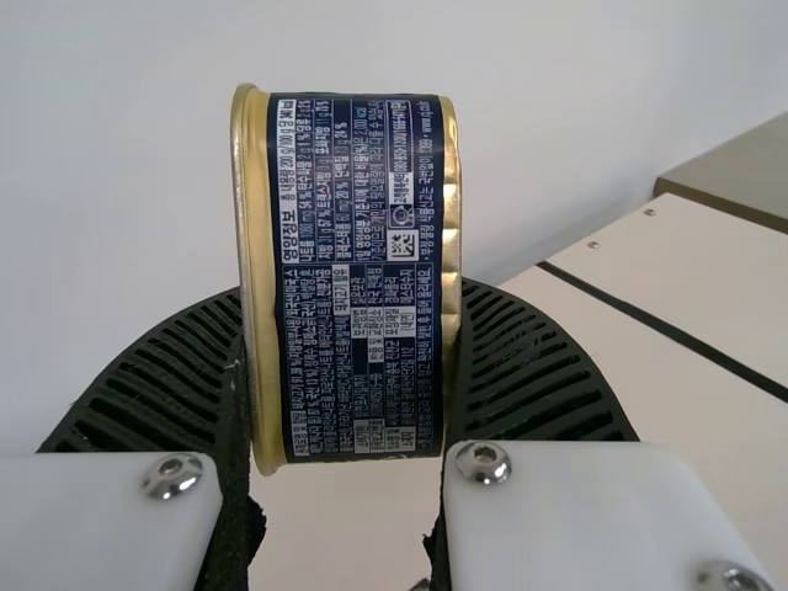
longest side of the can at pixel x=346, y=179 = 80mm
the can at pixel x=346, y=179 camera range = 99mm
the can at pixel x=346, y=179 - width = 47mm
